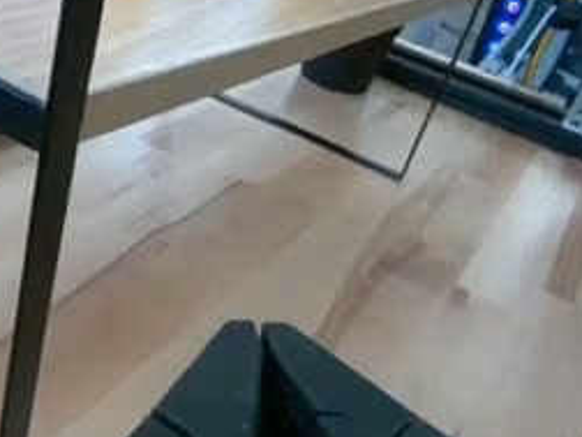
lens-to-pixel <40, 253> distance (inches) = 6.5
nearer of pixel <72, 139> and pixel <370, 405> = pixel <370, 405>
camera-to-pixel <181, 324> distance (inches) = 11.0
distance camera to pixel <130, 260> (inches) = 11.8
